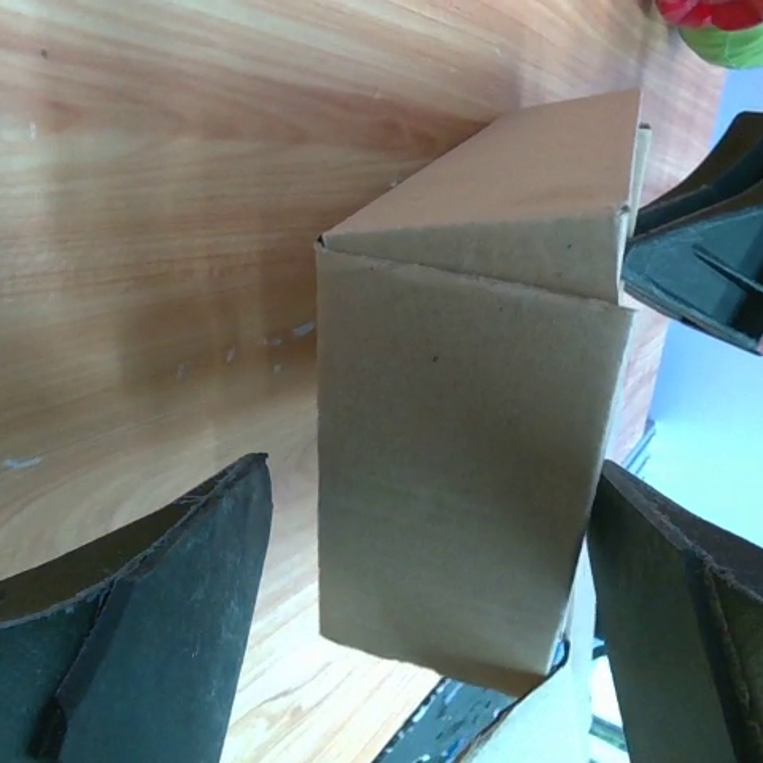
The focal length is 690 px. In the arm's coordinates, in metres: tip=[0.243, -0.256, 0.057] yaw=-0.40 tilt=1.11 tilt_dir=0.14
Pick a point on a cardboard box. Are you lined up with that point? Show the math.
Cardboard box: pixel (472, 313)
Going straight down, the gripper lands at: (246, 413)
Error right in the picture ≈ -0.016 m, after correcting for the viewing angle (in raw pixels, the point is right of the landing spot)
Error up in the picture ≈ 0.042 m
Picture right, in the arm's axes = (cos(yaw), sin(yaw)) = (cos(-0.40), sin(-0.40)) = (0.921, -0.389)
Picture up, in the arm's axes = (-sin(yaw), cos(yaw)) = (0.389, 0.921)
Move = error right · picture right + error up · picture up = -0.016 · (0.921, -0.389) + 0.042 · (0.389, 0.921) = (0.002, 0.045) m
Goal = tip + move = (0.243, -0.256) + (0.002, 0.045) = (0.245, -0.211) m
Length of the move = √(0.002² + 0.045²) = 0.045 m
Lined up (within 0.02 m)? 0.045 ≥ 0.02, so no
